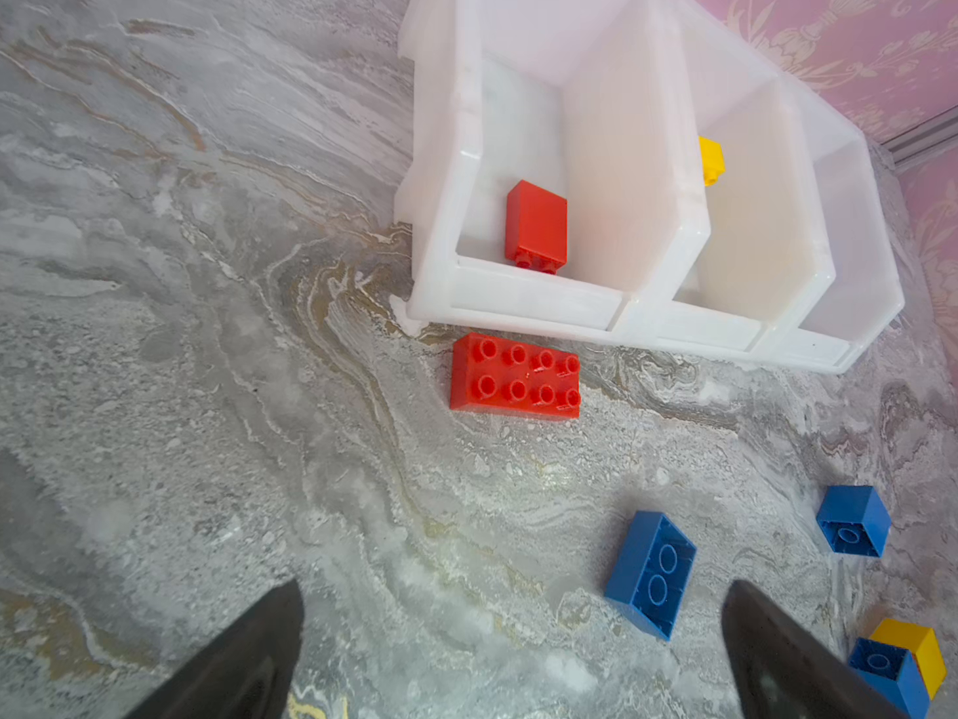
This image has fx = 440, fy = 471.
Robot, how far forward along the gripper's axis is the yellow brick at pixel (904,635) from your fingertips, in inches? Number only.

5.9

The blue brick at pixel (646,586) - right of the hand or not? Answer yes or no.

Yes.

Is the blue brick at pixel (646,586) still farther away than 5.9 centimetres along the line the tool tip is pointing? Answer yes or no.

Yes.

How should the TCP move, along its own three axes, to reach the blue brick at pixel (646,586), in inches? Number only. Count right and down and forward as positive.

(2.7, 4.3, 3.4)

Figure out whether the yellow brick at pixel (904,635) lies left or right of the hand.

right

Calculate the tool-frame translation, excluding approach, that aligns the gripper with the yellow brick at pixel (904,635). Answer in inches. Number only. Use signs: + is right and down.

(12.1, 9.9)

